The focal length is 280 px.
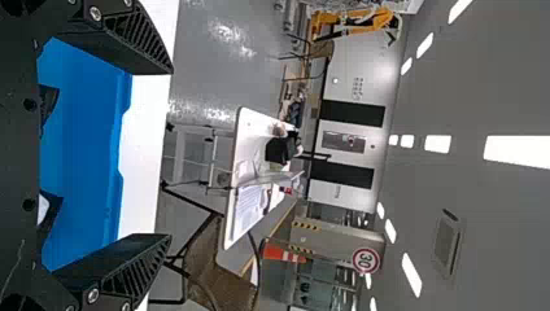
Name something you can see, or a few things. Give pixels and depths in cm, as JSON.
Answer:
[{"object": "bin", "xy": [87, 141], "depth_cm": 34.5}]

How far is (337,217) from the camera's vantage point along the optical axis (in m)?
9.164

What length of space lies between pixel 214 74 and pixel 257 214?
4.666 ft

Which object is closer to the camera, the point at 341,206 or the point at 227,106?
the point at 227,106

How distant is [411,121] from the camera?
655.8cm

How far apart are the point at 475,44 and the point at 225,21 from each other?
11.590 ft

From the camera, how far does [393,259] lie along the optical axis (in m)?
6.272

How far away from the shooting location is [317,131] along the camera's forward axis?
901.5 cm

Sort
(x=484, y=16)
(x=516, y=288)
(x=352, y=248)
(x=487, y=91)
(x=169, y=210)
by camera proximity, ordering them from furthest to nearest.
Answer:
(x=352, y=248) > (x=484, y=16) > (x=487, y=91) > (x=516, y=288) > (x=169, y=210)

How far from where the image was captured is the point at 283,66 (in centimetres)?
437.1

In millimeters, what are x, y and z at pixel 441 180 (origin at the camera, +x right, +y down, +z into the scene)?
(2555, 411, 4296)

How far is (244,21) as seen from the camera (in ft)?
9.488

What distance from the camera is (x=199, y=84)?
87.18 inches

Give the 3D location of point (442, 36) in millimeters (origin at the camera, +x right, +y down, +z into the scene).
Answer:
(3173, -2230, 5280)

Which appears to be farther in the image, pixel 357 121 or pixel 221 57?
pixel 357 121

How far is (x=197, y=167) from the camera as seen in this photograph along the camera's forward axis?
2301 mm

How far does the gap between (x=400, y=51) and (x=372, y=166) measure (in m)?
3.584

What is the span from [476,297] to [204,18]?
147.65 inches
